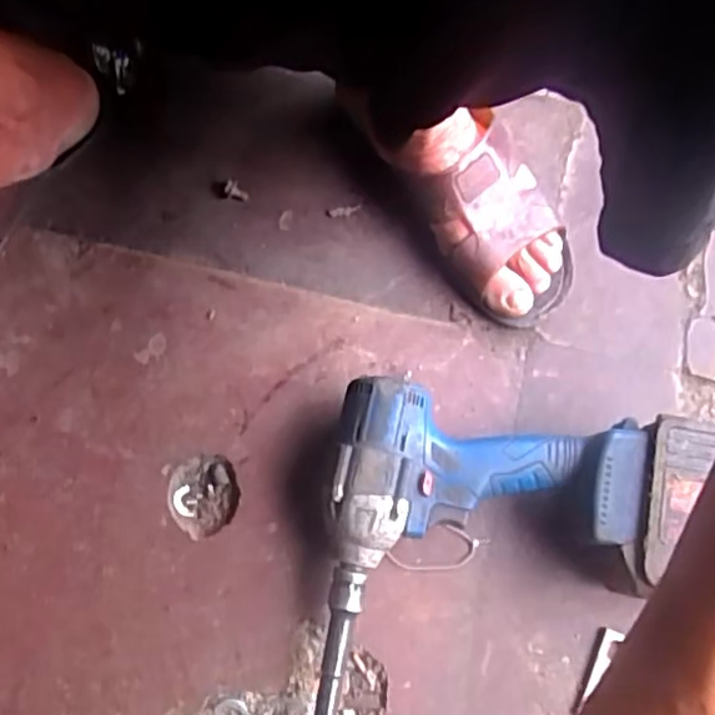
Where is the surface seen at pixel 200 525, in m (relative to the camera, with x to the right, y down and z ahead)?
(-0.111, 0.119, 0.523)

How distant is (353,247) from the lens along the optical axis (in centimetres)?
58.5

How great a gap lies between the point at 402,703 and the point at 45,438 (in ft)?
1.01

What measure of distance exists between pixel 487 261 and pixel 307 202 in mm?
146

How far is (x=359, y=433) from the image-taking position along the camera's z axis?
486mm

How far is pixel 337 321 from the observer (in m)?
0.57

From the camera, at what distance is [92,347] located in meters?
0.55

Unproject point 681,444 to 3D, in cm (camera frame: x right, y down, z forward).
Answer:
(20.1, 5.5, 48.2)

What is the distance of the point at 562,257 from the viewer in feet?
1.88

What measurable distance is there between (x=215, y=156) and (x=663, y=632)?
1.611 ft

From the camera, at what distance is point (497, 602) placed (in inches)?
20.52

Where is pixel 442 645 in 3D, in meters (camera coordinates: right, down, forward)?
(0.057, 0.197, 0.509)

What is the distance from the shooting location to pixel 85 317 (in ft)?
1.83

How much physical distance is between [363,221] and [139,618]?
333 mm

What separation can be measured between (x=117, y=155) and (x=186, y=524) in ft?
0.97

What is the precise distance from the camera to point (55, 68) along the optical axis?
51.0cm

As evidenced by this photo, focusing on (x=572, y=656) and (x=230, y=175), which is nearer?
(x=572, y=656)

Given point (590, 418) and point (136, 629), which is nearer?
point (136, 629)

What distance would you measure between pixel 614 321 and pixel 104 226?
392 millimetres

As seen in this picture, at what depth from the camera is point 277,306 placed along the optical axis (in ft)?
1.87

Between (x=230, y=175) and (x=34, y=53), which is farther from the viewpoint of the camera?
(x=230, y=175)
